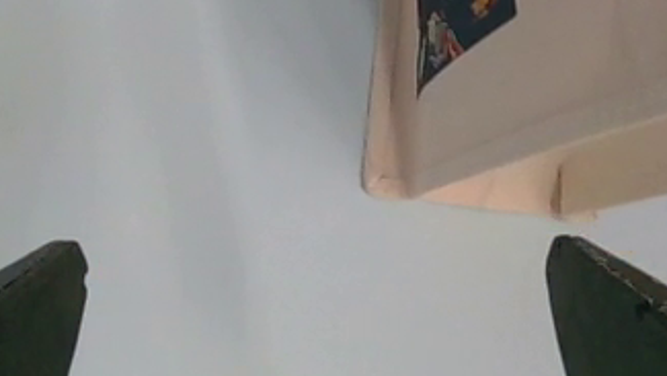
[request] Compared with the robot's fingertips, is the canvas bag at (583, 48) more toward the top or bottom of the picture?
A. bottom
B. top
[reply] B
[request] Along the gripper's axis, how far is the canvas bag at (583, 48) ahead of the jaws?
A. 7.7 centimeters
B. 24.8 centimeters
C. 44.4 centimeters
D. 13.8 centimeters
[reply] D
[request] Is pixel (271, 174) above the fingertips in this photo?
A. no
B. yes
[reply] B
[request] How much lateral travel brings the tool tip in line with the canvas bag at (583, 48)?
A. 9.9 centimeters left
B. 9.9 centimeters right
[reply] B
